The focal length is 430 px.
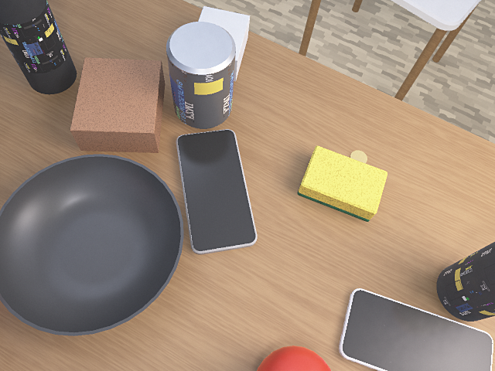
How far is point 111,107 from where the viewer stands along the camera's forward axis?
0.490 m

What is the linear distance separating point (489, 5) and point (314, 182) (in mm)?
1817

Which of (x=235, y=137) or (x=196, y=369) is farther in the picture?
(x=235, y=137)

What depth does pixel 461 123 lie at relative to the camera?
1.551 metres

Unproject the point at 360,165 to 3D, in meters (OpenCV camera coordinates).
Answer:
(0.131, -0.023, 0.501)

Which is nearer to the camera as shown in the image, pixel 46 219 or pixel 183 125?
pixel 46 219

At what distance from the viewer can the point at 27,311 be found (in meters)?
0.404

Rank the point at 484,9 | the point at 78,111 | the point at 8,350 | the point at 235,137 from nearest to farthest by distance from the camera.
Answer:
1. the point at 8,350
2. the point at 78,111
3. the point at 235,137
4. the point at 484,9

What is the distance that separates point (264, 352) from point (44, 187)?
28.9cm

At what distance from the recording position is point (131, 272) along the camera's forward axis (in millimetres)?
452

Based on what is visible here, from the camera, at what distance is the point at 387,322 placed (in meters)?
0.445

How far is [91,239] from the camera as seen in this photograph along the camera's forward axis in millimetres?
464

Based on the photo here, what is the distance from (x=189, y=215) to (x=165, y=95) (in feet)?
0.571

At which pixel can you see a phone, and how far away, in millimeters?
(409, 338), 440 millimeters

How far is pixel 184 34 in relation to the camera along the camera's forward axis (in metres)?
0.461

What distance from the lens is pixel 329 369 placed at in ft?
1.247

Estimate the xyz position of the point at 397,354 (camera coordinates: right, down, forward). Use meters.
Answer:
(0.150, 0.169, 0.433)

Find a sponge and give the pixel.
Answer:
(343, 184)

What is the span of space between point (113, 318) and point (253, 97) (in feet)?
1.046
